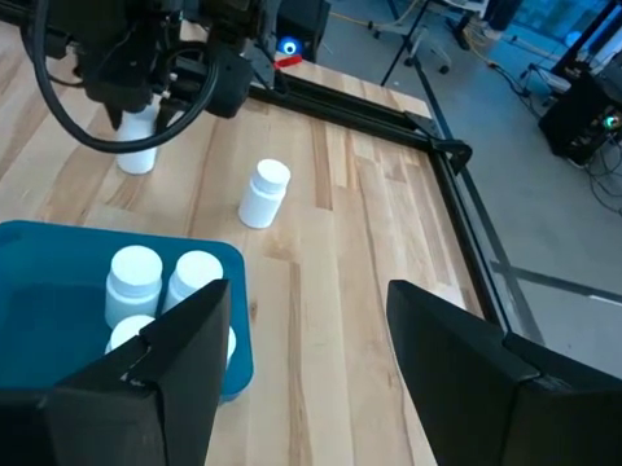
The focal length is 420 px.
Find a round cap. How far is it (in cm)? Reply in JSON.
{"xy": [135, 260], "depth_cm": 30.9}
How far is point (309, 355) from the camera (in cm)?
38.6
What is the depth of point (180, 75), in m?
0.375
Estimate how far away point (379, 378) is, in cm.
39.4
